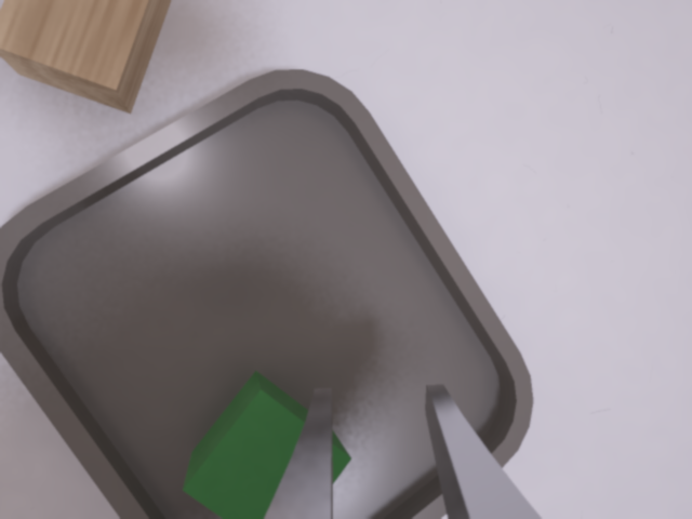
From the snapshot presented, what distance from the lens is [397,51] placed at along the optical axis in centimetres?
19.1

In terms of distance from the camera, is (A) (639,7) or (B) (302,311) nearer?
(B) (302,311)

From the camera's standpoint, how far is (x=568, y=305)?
0.660 feet

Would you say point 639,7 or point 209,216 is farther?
point 639,7

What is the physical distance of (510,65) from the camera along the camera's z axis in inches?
7.88

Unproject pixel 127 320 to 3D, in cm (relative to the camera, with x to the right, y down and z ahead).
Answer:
(-6.7, 1.9, 16.7)

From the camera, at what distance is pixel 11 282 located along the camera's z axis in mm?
156

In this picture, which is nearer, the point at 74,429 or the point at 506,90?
the point at 74,429

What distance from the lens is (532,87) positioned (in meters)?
0.202

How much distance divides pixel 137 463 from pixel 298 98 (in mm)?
126

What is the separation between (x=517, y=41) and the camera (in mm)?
201

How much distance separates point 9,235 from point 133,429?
6.7 cm

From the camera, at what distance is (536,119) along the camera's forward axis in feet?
0.661

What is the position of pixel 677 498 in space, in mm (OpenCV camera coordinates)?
(127, 92, 207)

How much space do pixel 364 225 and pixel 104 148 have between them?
0.284ft

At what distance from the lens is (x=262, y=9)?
0.598 ft

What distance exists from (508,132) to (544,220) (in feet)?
0.114
